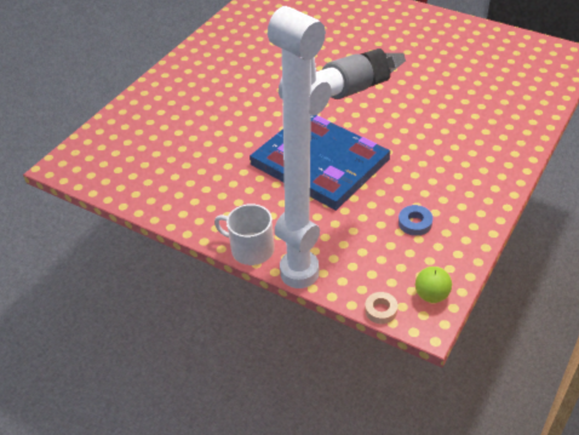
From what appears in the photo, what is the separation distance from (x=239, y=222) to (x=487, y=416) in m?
0.908

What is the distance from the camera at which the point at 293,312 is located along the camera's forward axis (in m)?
2.162

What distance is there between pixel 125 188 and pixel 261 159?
30.5 centimetres

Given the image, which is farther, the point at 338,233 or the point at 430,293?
the point at 338,233

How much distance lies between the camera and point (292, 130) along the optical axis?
1156 mm

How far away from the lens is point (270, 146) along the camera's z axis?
1.655 m

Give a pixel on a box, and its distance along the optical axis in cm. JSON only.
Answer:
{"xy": [330, 161], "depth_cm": 160.9}

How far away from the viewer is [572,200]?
7.934 feet

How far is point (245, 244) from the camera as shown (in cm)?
140.9

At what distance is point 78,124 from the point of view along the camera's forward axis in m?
2.825

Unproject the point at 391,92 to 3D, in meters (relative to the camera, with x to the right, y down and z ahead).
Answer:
(0.255, -0.310, 1.817)

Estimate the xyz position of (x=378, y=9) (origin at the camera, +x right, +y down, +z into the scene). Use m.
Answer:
(0.255, -0.594, 2.088)

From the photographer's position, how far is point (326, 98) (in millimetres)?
1164

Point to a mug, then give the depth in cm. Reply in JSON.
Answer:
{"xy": [248, 224], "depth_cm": 149.1}

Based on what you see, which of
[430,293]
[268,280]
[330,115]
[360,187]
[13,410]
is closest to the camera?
[430,293]

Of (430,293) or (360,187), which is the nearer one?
(430,293)

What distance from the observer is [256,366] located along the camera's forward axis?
2040 millimetres

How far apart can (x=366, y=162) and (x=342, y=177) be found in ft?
0.231

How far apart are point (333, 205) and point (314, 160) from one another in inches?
5.18
